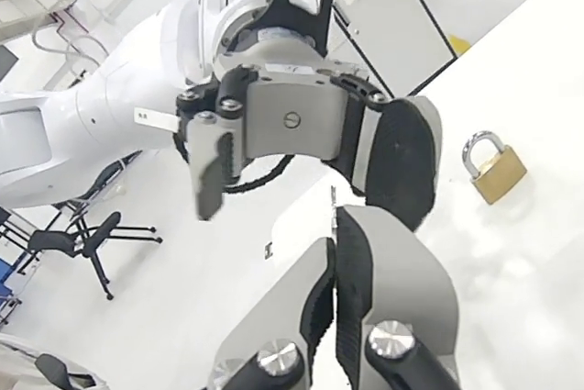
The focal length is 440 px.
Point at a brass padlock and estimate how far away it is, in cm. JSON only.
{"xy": [498, 176], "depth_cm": 37.4}
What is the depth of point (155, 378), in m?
2.453
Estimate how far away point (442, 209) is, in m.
0.428
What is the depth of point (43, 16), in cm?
526.9
